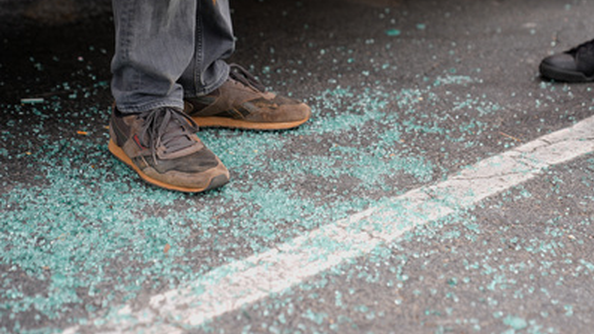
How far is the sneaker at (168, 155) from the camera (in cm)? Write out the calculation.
Edges: (113, 108), (228, 181)
Actual span across the view ≈ 25.1 cm
Span in pixels = √((228 − 113)² + (181 − 108)²) = 136 px
Focal length ≈ 1210 px
Distance = focal length × actual span ÷ span in pixels = 1210 × 25.1 ÷ 136 = 223.3 cm
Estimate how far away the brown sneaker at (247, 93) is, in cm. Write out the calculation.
Edges: (184, 101), (310, 109)
Actual span across the view ≈ 26.3 cm
Span in pixels = √((310 − 184)² + (109 − 101)²) = 126 px
Distance = focal length × actual span ÷ span in pixels = 1210 × 26.3 ÷ 126 = 252.6 cm
